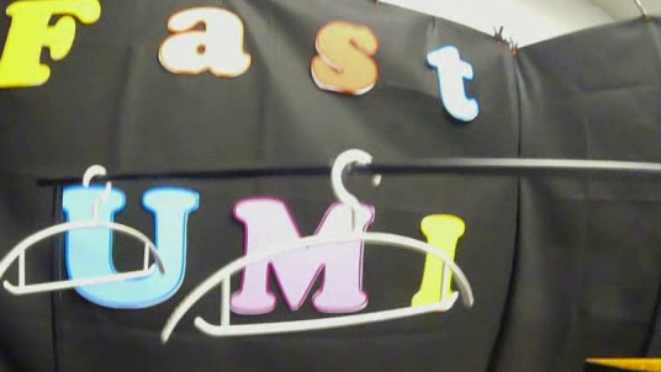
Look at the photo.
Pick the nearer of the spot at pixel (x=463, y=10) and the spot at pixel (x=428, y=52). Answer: the spot at pixel (x=428, y=52)
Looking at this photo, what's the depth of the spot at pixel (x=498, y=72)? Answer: around 85.5 cm
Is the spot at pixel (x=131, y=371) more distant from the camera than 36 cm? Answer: yes
